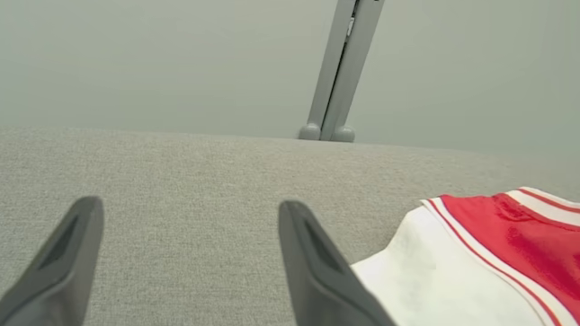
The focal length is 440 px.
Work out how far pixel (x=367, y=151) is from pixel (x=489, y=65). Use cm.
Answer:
51.8 centimeters.
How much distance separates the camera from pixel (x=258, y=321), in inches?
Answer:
9.8 inches.
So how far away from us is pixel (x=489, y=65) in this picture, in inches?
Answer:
35.9 inches.
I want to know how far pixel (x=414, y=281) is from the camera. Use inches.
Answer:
11.1 inches.
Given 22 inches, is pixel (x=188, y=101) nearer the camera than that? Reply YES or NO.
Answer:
NO.
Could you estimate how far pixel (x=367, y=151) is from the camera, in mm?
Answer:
501 millimeters.
